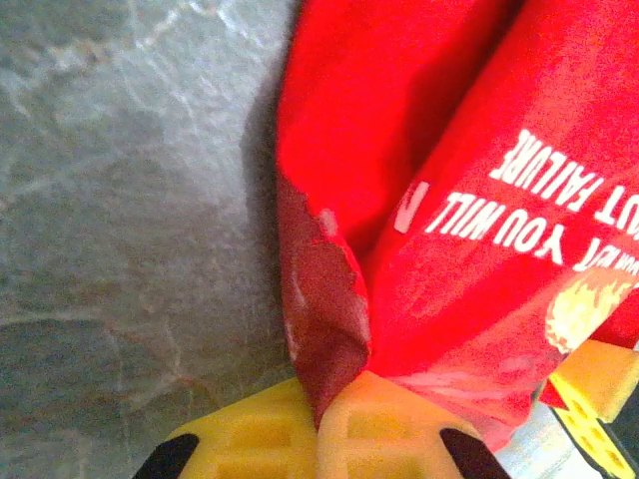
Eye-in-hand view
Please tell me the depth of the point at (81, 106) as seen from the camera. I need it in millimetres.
Approx. 43 millimetres
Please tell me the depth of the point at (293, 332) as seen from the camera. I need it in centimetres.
Approx. 7.3 centimetres
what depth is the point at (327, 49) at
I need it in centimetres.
Approx. 5.5 centimetres
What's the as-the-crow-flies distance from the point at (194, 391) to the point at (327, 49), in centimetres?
Approx. 6.3 centimetres
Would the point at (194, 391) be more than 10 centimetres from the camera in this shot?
No
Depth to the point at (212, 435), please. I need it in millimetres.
Approx. 63 millimetres
